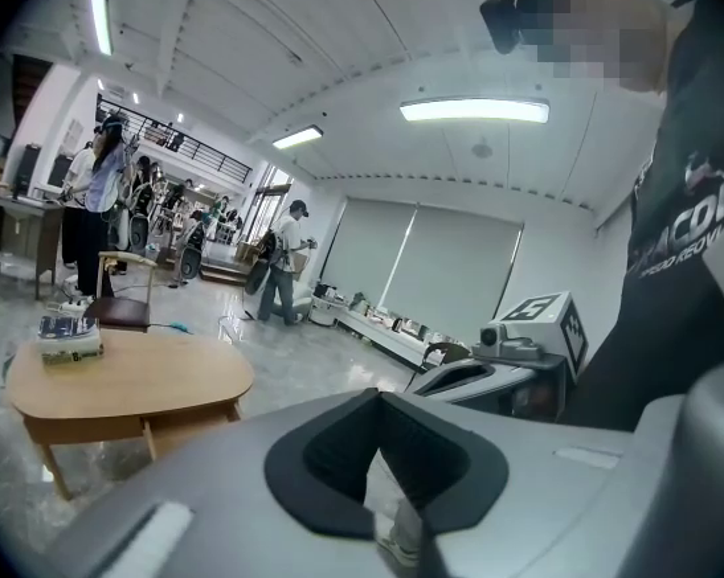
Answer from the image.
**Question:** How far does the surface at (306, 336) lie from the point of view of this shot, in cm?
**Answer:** 276.5

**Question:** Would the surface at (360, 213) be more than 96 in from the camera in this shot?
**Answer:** yes

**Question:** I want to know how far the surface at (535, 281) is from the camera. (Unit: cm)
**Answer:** 216.9

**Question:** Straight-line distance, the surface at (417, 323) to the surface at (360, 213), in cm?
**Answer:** 262.0

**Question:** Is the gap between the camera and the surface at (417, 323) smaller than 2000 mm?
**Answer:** no

